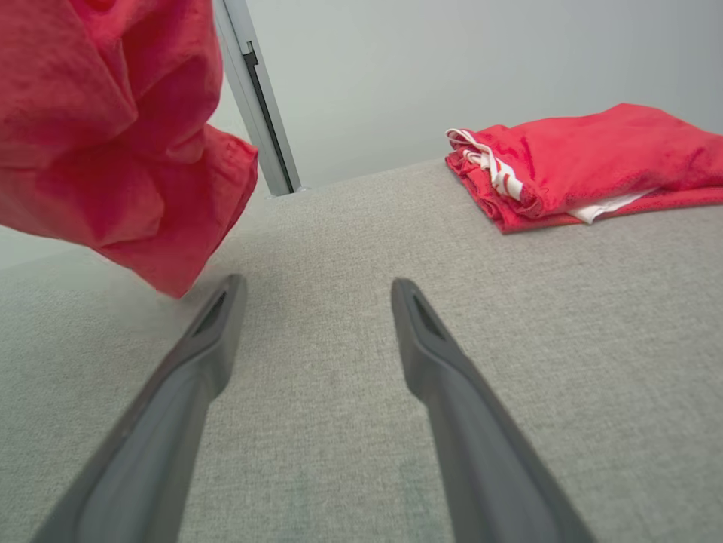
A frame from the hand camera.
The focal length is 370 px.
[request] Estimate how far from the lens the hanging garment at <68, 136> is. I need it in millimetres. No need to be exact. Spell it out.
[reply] one hundred sixteen millimetres
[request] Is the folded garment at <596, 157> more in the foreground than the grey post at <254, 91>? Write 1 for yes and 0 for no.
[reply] 1
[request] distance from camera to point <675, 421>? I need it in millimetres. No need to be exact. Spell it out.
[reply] one hundred fifty-five millimetres
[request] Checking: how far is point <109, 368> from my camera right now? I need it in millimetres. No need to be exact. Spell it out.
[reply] two hundred twenty-four millimetres
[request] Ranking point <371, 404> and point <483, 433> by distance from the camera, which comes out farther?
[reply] point <371, 404>
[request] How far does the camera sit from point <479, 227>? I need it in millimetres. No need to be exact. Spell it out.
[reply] two hundred seventy-four millimetres
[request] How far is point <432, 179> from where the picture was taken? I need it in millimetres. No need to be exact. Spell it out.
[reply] three hundred sixty-one millimetres
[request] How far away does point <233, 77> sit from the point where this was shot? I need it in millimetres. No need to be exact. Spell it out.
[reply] five hundred seventy-seven millimetres
